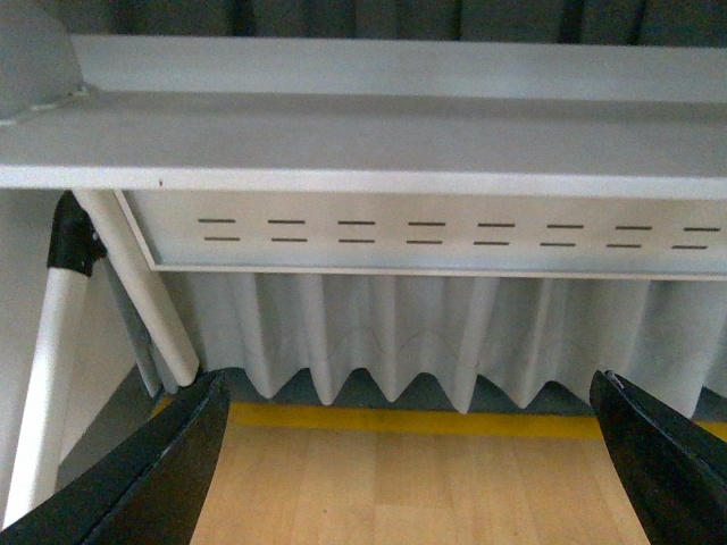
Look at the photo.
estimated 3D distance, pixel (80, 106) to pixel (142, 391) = 472 millimetres
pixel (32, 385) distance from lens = 447 millimetres
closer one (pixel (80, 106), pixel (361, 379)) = pixel (80, 106)
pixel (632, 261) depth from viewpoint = 570 millimetres
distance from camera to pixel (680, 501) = 74 millimetres
